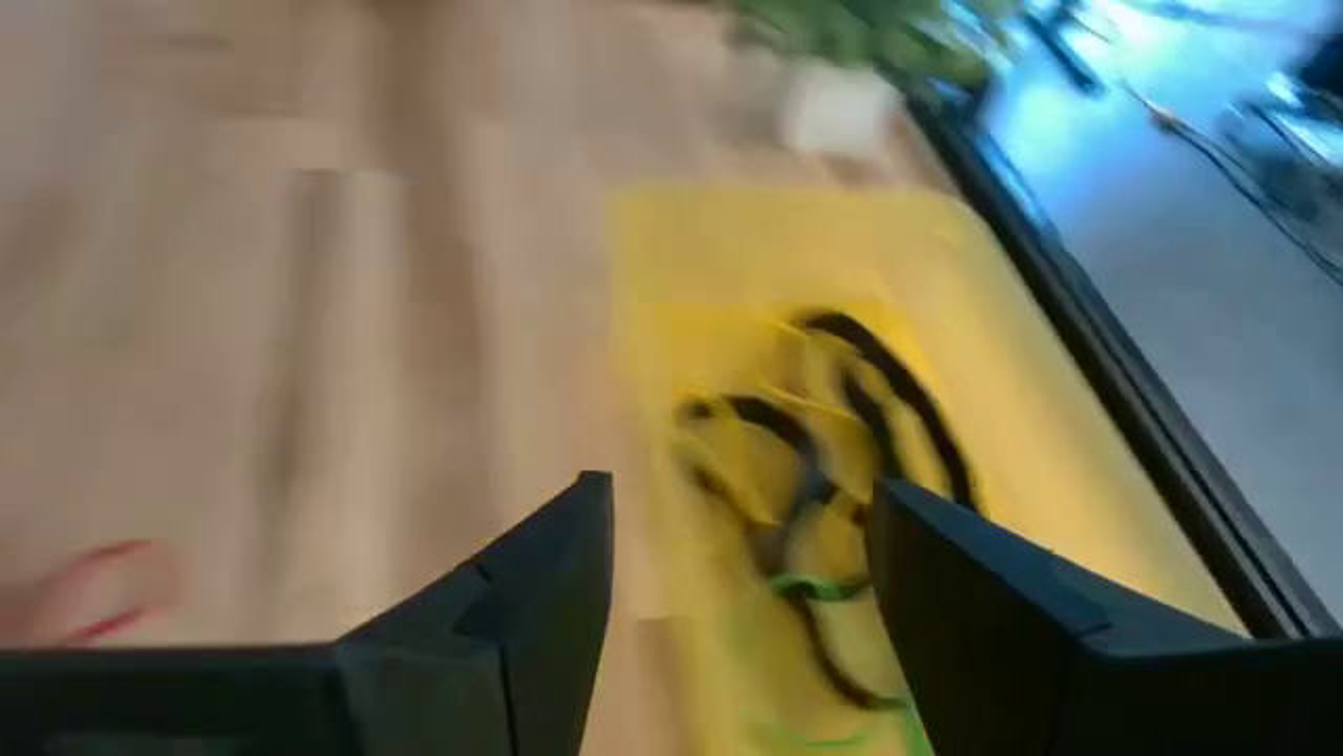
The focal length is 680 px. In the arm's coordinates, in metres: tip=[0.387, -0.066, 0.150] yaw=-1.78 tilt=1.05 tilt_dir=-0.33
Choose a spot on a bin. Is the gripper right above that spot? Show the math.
Bin: at (693, 250)
Where the gripper would land: (628, 720)
Gap right in the picture: about 0.014 m
Gap up in the picture: about 0.194 m
Picture right, in the arm's axes = (cos(yaw), sin(yaw)) = (cos(-1.78), sin(-1.78)) = (-0.208, -0.978)
Picture up, in the arm's axes = (-sin(yaw), cos(yaw)) = (0.978, -0.208)
Move = gap right * picture right + gap up * picture up = 0.014 * (-0.208, -0.978) + 0.194 * (0.978, -0.208) = (0.187, -0.054) m
Target = tip + move = (0.387, -0.066) + (0.187, -0.054) = (0.574, -0.120) m
Distance to move = sqrt(0.187^2 + (-0.054)^2) = 0.195 m
Lined up (within 0.02 m)? 0.195 >= 0.02, so no
